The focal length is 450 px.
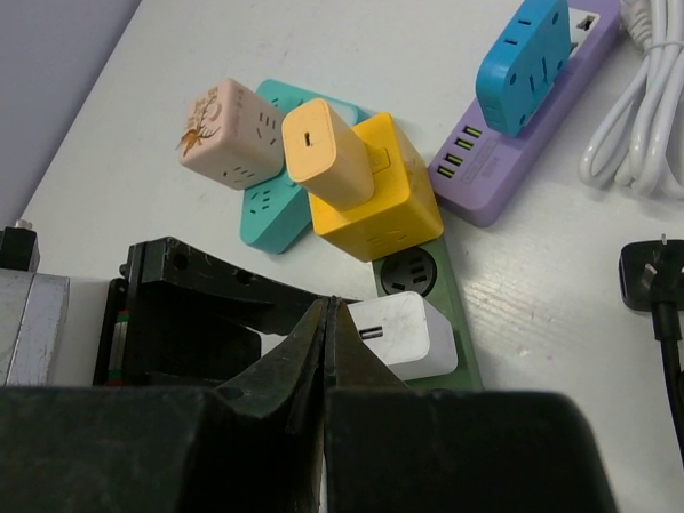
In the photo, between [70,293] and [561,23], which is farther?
[561,23]

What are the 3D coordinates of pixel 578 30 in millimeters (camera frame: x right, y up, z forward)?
(146, 140, 273)

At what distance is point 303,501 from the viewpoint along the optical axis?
72 millimetres

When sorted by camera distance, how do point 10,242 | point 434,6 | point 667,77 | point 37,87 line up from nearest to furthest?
point 10,242 < point 667,77 < point 434,6 < point 37,87

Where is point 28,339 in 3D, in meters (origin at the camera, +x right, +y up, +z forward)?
(-0.090, -0.024, 0.128)

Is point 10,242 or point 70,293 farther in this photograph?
point 70,293

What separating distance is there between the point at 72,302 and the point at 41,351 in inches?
1.77

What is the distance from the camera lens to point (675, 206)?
0.826 ft

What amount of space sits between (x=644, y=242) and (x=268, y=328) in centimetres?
21.0

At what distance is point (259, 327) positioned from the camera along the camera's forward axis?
247mm

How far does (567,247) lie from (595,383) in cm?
8.0

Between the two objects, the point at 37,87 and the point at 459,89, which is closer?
the point at 459,89

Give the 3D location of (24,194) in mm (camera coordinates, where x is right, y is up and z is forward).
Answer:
(-417, 81, 587)

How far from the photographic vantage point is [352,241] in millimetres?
263

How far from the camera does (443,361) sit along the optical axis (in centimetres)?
20.9

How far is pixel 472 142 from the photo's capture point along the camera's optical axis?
28.6 cm

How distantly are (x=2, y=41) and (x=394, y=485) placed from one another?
67.7 cm

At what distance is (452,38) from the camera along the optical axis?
1.154 feet

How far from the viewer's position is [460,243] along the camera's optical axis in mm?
304

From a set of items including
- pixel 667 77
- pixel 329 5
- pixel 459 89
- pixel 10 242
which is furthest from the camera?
pixel 329 5

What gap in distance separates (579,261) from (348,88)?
0.234m

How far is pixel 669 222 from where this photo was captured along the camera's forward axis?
0.251 metres
